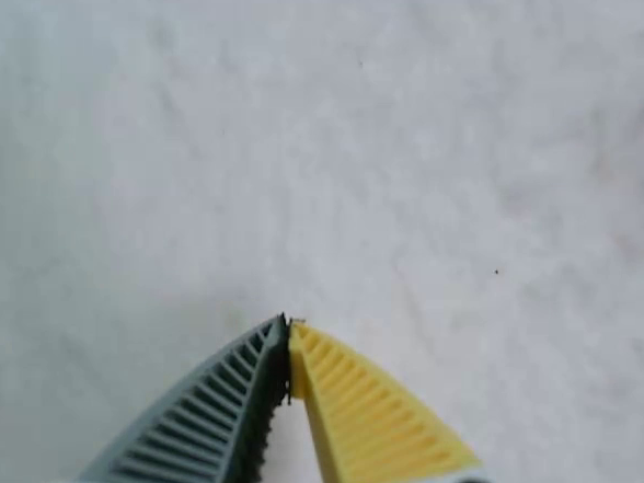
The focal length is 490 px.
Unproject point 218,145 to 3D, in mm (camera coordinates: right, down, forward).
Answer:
(-33, -31, 160)

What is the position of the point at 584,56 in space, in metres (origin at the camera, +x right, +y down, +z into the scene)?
(0.084, -0.059, 0.160)

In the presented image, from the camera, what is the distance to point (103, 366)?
0.485ft

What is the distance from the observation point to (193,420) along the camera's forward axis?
0.091 metres

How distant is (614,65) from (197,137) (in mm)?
135

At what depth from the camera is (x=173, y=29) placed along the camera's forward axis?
169 mm

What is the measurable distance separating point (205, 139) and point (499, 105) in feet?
0.311

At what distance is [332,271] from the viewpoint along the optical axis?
0.493 feet

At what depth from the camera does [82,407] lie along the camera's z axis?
146 millimetres

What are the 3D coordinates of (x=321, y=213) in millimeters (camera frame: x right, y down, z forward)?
(0, -9, 154)

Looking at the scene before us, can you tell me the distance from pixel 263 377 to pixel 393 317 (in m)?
0.053

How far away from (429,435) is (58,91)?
0.516 ft

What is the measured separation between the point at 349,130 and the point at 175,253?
0.067m

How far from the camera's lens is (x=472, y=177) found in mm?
154

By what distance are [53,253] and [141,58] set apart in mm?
70

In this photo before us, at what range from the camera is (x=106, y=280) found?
0.153 metres

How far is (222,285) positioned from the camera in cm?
15.1

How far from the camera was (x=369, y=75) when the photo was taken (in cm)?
16.2
